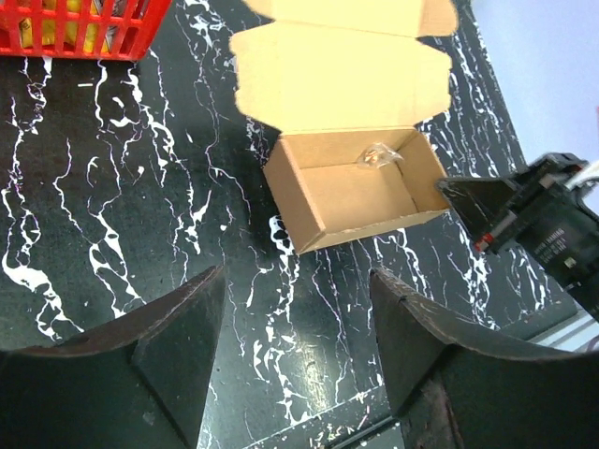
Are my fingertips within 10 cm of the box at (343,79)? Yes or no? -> no
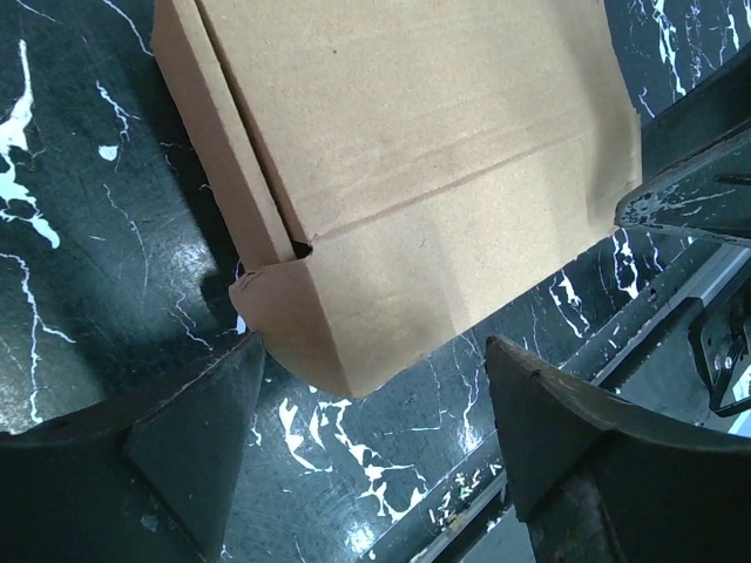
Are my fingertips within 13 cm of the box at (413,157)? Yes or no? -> yes
